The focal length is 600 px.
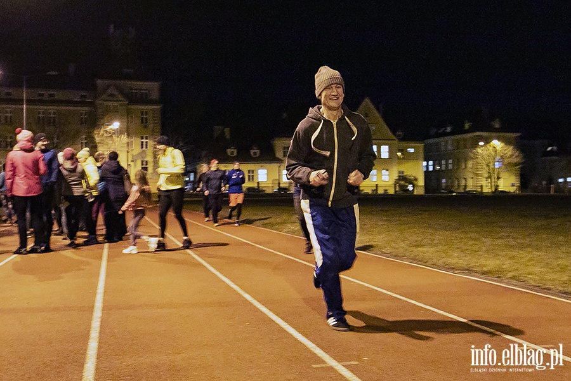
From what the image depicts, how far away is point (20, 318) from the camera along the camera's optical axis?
6445 millimetres

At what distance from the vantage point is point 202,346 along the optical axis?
532 centimetres

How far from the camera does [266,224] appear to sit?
2033cm

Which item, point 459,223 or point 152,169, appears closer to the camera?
point 459,223

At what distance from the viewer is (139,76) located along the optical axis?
250 feet

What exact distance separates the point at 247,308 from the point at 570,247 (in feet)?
28.9

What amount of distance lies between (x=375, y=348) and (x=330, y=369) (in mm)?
728

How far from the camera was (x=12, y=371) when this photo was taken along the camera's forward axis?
4645mm

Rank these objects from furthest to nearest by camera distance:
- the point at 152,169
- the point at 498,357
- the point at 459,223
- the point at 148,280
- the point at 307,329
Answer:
the point at 152,169, the point at 459,223, the point at 148,280, the point at 307,329, the point at 498,357

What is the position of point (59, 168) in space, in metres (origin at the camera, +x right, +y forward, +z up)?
(-4.84, 12.95, 0.47)

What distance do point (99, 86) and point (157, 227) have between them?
60064mm

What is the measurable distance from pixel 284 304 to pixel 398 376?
2759 mm

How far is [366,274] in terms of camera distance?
31.0 feet

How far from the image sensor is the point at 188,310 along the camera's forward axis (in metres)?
6.79

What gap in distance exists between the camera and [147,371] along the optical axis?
4.61 m

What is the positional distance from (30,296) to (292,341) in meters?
3.93

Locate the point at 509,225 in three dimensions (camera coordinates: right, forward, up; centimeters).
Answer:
(711, 1922, -110)

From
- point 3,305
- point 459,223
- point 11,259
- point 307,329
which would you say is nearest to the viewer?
point 307,329

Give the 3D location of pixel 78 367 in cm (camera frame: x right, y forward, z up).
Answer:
(-161, 471, -138)

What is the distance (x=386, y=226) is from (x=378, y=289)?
11.3 m

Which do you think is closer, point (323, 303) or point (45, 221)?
point (323, 303)

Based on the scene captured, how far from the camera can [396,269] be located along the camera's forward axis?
993 centimetres

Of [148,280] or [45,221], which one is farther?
[45,221]
